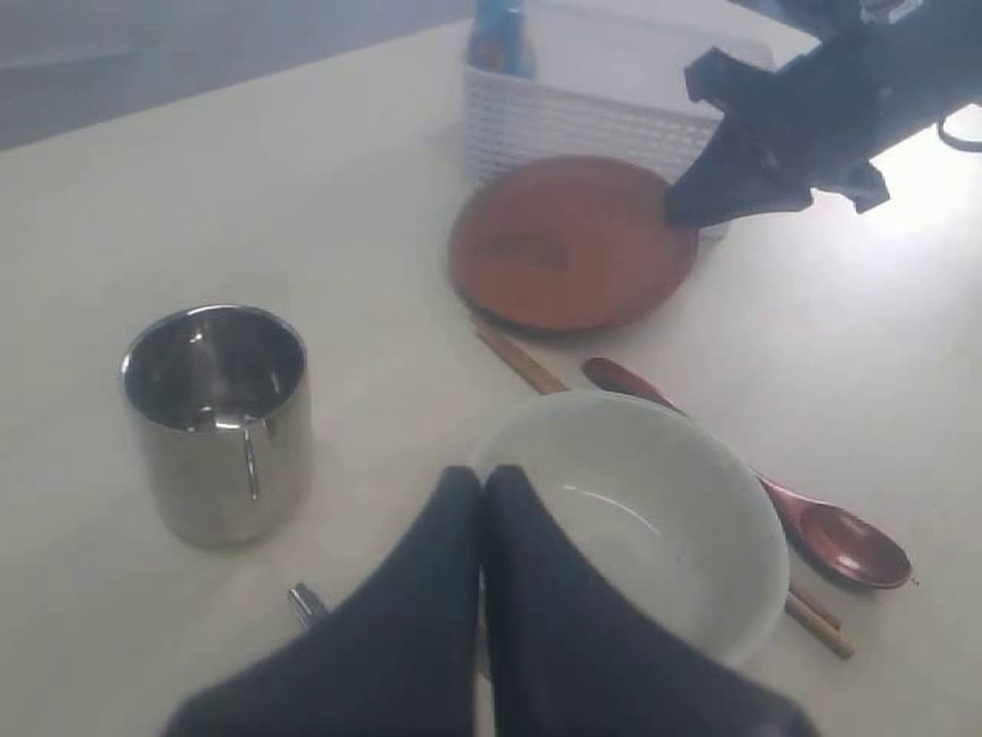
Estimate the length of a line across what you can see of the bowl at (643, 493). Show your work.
Physical size ≈ 12.8 cm
Edge pixels: (534, 404), (781, 612)
Apparent size = sqrt((781 - 534)^2 + (612 - 404)^2) = 323 px
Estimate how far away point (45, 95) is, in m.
0.641
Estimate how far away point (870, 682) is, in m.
0.317
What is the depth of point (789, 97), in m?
0.390
